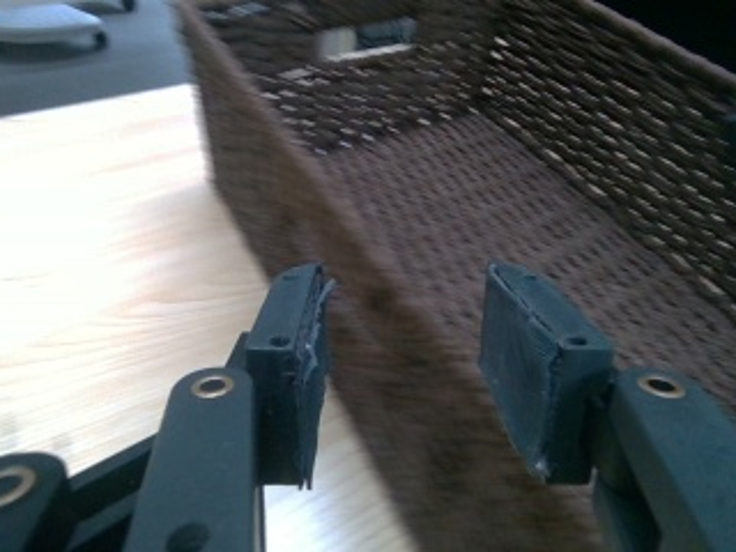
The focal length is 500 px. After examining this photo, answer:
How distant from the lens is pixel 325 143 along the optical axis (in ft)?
1.22

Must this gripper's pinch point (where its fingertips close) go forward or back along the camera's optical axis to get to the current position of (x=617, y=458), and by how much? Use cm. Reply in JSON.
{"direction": "back", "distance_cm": 4.6}

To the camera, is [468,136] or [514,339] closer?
[514,339]

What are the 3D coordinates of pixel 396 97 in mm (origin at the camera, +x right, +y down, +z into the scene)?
(22, -137, 383)

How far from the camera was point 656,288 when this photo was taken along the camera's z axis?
31.6cm

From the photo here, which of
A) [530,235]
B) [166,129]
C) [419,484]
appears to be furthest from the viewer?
[166,129]

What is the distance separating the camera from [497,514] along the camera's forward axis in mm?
148

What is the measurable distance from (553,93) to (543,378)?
353 millimetres

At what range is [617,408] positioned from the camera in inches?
2.63

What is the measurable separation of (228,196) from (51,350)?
0.13 metres

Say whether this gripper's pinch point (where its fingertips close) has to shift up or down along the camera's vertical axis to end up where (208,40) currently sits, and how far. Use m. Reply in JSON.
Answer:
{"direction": "up", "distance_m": 0.124}

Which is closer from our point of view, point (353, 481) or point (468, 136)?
point (353, 481)

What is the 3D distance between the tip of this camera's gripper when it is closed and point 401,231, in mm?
220

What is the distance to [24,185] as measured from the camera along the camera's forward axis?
33.1 centimetres

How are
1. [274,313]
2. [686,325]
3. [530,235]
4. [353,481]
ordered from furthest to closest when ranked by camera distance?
[530,235] > [686,325] > [353,481] > [274,313]

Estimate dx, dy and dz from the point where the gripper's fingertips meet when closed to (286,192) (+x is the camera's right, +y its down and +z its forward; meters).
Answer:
(-0.041, -0.043, 0.099)

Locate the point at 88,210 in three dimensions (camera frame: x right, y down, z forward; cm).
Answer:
(-18.4, -4.3, 32.2)

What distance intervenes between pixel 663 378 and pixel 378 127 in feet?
1.14

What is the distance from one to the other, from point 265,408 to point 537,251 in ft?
0.94

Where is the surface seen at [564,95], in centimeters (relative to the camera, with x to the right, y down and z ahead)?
(14.4, -13.2, 36.8)

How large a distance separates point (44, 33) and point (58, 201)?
5.287ft

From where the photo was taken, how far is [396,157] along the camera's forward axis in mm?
381

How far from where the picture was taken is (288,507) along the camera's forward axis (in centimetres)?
21.3

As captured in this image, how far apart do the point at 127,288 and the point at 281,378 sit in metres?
0.24

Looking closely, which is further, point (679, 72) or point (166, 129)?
point (166, 129)

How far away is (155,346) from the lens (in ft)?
0.85

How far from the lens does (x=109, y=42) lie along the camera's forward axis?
167.9 centimetres
